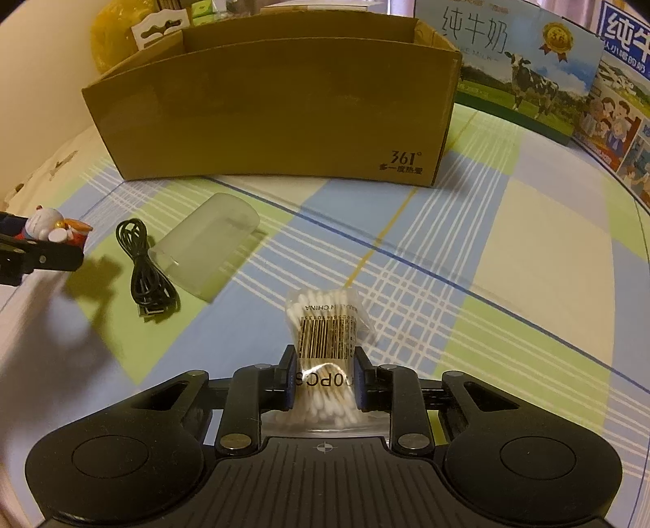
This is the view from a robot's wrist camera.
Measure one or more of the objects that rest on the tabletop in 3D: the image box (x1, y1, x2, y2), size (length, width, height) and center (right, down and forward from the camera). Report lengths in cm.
- black coiled cable: [115, 218, 178, 316]; [12.4, 2.9, 1.7]; [-14.2, -0.8, 20.3] cm

